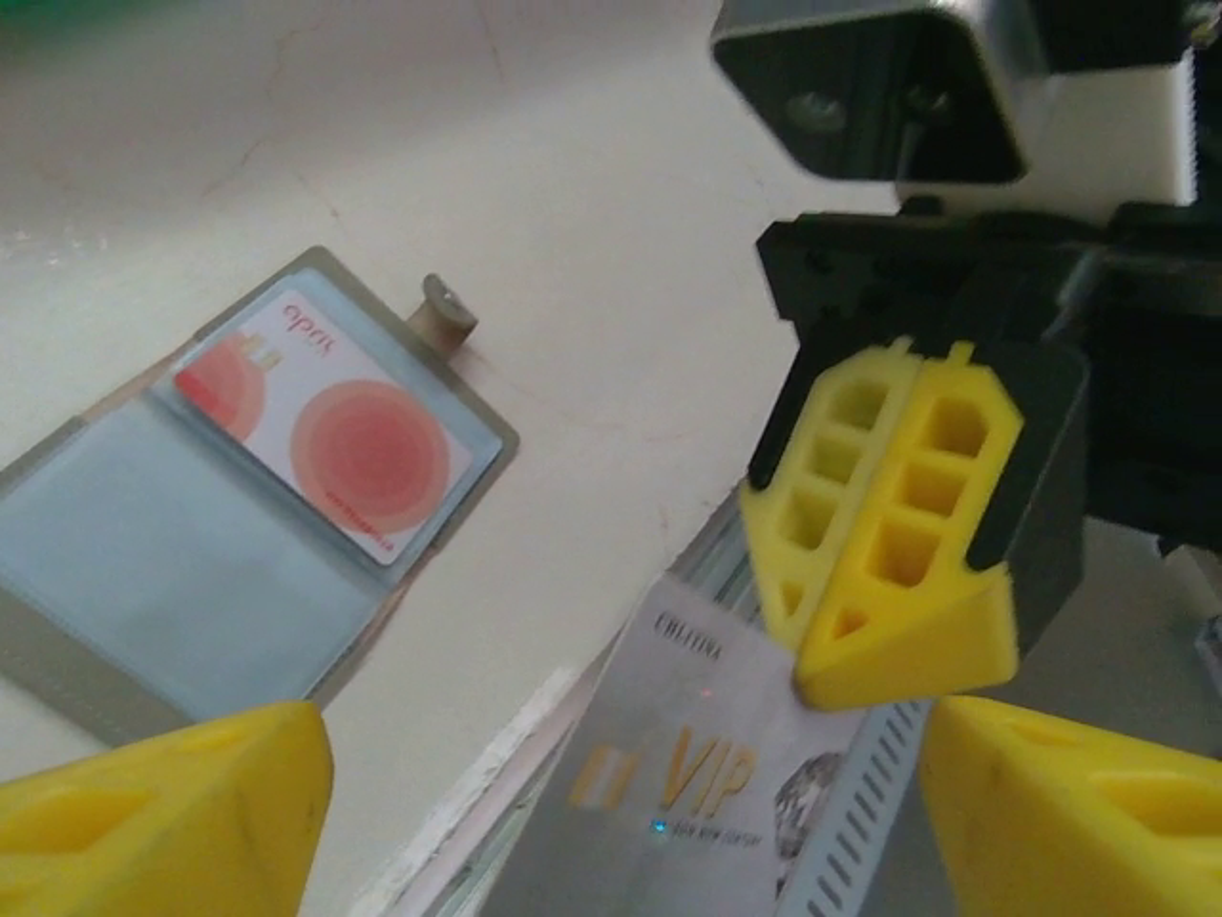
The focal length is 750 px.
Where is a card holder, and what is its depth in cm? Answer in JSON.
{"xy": [191, 554], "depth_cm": 21.2}
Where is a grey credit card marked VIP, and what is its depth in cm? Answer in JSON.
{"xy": [716, 784], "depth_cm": 12.0}
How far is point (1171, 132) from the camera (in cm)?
11.6
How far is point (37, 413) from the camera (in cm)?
20.8
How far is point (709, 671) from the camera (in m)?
0.111
